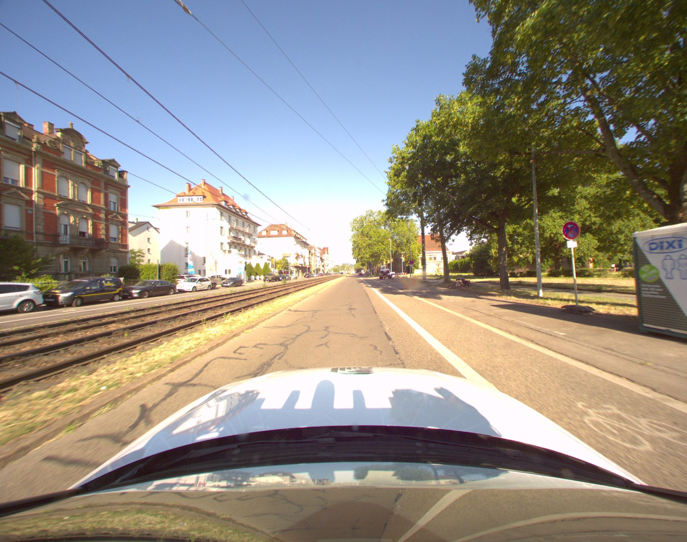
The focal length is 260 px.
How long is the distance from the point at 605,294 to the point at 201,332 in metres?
13.6

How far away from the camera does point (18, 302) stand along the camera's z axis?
13467 mm

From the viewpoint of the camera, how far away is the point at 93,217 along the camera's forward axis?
27812 millimetres

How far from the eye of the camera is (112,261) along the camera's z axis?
3030 centimetres

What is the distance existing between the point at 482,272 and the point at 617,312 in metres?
36.5

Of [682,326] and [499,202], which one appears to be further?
[499,202]

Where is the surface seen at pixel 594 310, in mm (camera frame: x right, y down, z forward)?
(7879, 1284, 8211)

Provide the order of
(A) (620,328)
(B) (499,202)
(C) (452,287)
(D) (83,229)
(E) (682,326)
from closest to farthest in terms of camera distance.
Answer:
(E) (682,326) → (A) (620,328) → (B) (499,202) → (C) (452,287) → (D) (83,229)

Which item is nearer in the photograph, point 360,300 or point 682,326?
point 682,326

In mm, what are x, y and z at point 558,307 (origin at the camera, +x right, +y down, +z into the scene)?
(7630, 1359, 9318)

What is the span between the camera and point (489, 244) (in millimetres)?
26993

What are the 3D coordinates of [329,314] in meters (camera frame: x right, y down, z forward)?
(-0.67, 1.60, 9.28)

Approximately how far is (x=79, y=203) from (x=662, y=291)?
4049 centimetres

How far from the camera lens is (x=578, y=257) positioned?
67.3 ft

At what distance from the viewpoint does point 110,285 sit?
1868 centimetres

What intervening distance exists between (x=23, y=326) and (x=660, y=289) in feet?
60.0

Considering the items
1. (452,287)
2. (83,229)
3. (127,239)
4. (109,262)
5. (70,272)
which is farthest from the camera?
(127,239)

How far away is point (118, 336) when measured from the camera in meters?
6.68

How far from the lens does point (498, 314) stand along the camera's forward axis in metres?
8.78

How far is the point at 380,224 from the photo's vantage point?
234 feet

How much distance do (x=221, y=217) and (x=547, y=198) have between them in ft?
186

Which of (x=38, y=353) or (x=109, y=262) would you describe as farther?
(x=109, y=262)

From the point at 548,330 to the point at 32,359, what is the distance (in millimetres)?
11104
